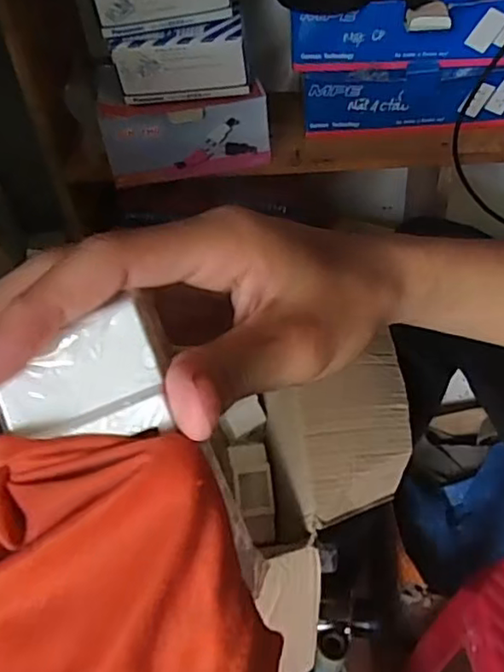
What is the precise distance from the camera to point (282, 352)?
0.199 metres

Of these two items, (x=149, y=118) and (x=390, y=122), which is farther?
(x=390, y=122)

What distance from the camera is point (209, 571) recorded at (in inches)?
6.47

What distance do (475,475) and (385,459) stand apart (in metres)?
0.429

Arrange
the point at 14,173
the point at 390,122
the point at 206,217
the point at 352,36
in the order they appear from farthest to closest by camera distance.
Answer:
the point at 14,173, the point at 390,122, the point at 352,36, the point at 206,217

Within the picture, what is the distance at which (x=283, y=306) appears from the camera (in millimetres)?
207

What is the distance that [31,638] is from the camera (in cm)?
16.3

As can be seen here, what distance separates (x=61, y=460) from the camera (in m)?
0.171

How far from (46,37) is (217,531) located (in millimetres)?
789

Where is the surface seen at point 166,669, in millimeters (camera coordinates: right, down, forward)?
(-18, 75, 159)

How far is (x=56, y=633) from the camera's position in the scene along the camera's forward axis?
0.529 feet

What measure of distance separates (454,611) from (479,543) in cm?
35.2

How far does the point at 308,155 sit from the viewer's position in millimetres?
684

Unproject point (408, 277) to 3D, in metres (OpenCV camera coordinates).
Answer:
(0.067, -0.026, 0.244)

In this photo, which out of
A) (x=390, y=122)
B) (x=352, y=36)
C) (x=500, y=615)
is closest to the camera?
(x=500, y=615)

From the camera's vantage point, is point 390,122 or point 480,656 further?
point 390,122

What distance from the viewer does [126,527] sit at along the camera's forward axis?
162 millimetres

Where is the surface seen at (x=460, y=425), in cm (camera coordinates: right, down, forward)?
(37.0, 15.0, 104.7)

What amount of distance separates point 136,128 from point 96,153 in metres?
0.097

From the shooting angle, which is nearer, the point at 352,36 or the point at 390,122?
the point at 352,36

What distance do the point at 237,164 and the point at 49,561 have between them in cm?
58.1

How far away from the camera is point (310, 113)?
0.696 m

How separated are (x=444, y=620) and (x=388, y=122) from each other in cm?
56.0
